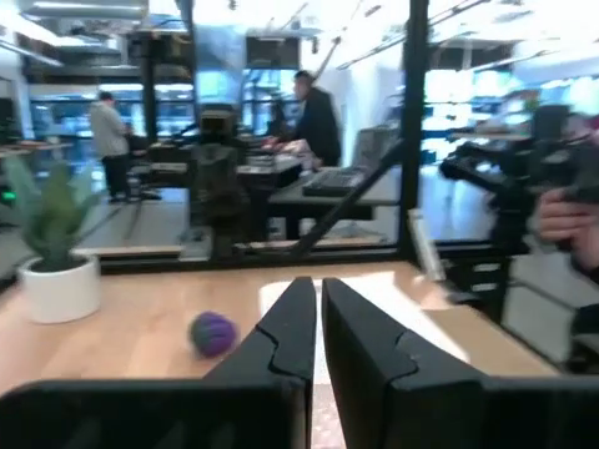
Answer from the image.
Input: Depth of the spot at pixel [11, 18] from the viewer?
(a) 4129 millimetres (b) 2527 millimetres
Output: a
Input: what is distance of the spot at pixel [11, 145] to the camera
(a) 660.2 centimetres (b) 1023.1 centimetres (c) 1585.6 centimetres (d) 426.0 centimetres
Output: d
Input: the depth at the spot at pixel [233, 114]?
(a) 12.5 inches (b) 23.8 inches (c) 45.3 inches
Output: b
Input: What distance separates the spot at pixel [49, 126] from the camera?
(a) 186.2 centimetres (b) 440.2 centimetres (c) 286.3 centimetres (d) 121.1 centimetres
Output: b
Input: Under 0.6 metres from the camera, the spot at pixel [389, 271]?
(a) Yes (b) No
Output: b
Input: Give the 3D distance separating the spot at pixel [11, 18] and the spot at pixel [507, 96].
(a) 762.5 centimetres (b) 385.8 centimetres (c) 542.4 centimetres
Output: c
